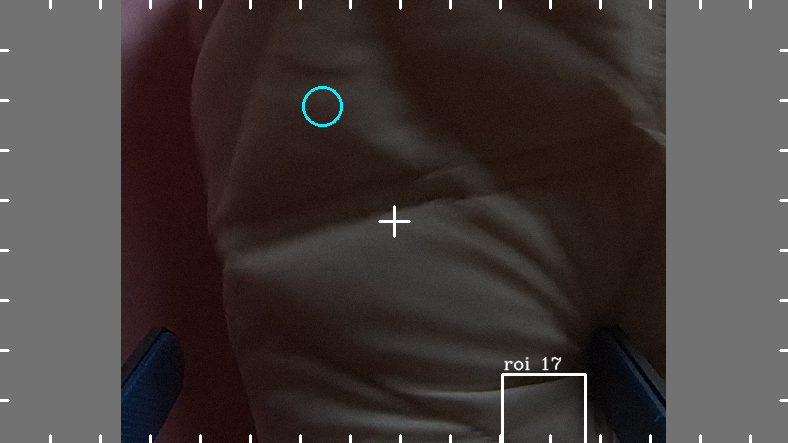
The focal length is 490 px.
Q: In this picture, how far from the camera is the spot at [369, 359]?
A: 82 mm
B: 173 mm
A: A
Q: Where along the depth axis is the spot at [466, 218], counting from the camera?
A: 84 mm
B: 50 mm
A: A
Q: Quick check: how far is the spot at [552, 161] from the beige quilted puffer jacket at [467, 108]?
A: 18 mm
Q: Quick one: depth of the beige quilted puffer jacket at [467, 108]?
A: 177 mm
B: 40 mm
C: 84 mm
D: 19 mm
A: C
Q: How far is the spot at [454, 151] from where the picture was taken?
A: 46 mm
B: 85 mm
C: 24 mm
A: B
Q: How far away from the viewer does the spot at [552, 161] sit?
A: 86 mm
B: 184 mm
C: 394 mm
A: A
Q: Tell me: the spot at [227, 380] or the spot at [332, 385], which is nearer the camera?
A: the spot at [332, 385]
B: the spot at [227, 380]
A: A
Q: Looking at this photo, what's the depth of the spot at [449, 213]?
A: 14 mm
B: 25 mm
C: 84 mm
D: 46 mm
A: C
